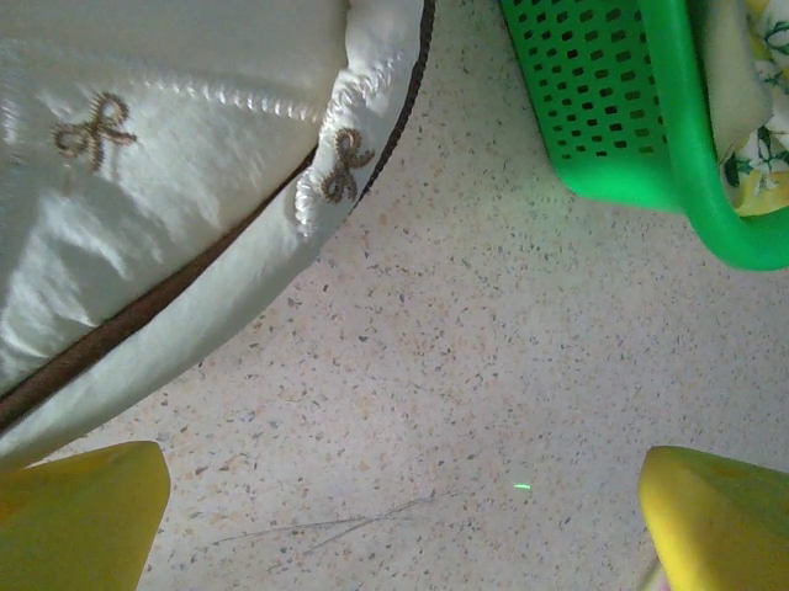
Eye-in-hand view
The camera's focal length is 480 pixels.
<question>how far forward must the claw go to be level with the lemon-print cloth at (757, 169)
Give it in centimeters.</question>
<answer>About 12.0 centimeters.</answer>
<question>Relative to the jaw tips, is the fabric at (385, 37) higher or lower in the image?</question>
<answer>The fabric at (385, 37) is higher in the image.</answer>
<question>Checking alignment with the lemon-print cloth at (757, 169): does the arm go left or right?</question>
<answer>From what I can see, right.</answer>
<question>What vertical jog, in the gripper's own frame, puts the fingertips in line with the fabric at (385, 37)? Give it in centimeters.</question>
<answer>The up/down move of the end effector in its own frame that lines it up with the fabric at (385, 37) is 7.5 centimeters up.</answer>
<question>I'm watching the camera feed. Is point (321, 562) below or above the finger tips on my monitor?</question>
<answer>Point (321, 562) appears below the finger tips in the photo.</answer>
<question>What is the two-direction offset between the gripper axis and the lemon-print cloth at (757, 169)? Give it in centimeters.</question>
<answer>Shift 13.6 centimeters to the right and 3.3 centimeters up.</answer>
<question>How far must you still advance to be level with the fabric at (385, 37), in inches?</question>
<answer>0.8 inches in the pointing direction.</answer>
